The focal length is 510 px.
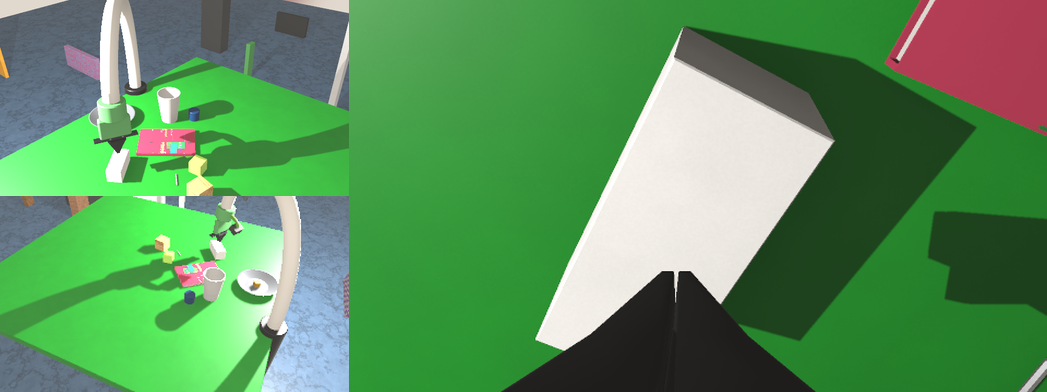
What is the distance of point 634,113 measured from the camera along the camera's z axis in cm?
16.1

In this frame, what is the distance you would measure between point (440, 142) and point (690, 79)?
0.099 meters

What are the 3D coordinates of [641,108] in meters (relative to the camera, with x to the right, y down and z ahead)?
(-0.018, -0.028, 0.160)

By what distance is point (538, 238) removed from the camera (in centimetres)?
18.4

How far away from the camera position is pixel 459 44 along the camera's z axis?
153 mm

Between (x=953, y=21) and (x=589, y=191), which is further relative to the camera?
(x=589, y=191)

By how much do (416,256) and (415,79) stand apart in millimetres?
69

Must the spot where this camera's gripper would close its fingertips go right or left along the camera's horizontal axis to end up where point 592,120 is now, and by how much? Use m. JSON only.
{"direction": "left", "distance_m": 0.029}

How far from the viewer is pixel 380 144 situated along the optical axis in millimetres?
169

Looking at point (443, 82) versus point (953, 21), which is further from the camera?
point (443, 82)

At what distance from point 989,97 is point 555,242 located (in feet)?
0.483

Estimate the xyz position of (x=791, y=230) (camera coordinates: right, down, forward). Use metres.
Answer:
(0.033, 0.012, 0.180)

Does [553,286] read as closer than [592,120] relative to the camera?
No

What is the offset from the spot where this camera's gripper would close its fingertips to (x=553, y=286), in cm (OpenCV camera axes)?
(-5.0, 1.1, 8.1)

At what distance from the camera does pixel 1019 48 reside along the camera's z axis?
13.9 centimetres

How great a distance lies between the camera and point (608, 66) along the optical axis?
0.506 ft

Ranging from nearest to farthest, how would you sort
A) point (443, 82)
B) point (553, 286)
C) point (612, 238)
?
point (612, 238)
point (443, 82)
point (553, 286)

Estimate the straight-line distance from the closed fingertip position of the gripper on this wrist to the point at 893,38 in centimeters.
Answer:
9.9

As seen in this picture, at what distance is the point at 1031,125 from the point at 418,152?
7.51 inches

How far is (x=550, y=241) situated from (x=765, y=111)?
10.3 cm

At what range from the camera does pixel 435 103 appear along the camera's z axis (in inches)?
6.36

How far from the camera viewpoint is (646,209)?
0.430 ft

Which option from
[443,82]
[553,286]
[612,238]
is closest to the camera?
[612,238]

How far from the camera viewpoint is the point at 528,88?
15.8 centimetres

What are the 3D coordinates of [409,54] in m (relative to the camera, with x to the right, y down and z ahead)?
(-0.087, -0.043, 0.154)

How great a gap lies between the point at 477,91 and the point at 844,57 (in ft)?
0.370
